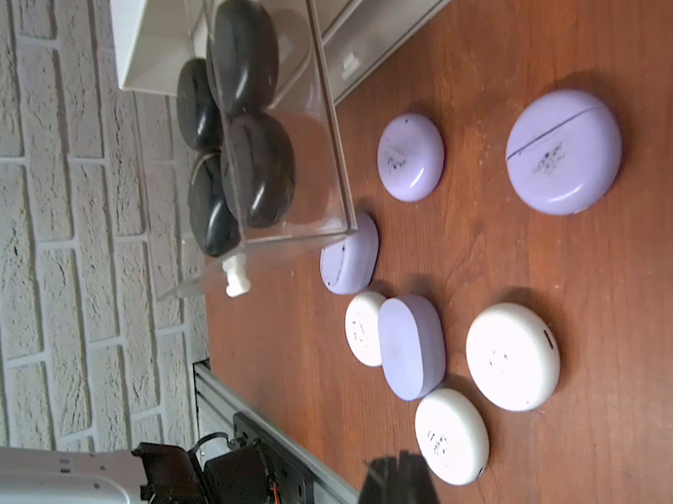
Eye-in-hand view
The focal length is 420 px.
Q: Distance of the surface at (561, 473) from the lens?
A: about 19.3 cm
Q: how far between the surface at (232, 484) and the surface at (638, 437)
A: about 40.6 cm
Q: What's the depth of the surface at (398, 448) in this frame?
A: about 30.1 cm
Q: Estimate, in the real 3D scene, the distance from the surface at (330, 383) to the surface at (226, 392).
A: about 30.1 cm
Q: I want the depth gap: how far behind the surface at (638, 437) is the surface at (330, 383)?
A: about 21.3 cm
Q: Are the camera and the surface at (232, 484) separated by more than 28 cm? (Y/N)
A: Y
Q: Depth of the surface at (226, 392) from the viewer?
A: about 62.7 cm
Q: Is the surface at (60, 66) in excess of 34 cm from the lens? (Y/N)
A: Y
